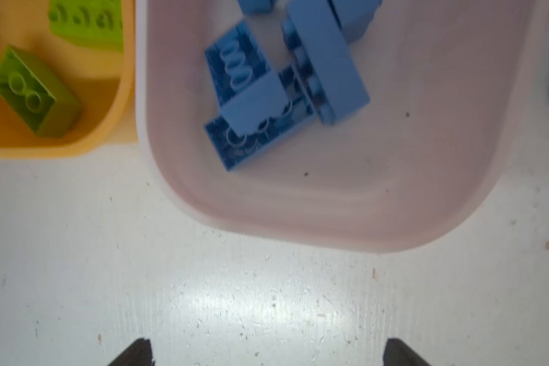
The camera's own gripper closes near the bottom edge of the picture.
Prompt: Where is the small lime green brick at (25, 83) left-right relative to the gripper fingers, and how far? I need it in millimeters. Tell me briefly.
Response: Approximately 161 millimeters to the left.

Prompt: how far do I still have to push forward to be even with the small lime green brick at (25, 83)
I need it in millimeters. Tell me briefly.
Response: The small lime green brick at (25, 83) is 130 millimeters ahead.

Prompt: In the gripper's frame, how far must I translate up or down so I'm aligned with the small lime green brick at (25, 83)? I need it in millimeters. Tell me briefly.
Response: Shift 83 millimeters up.

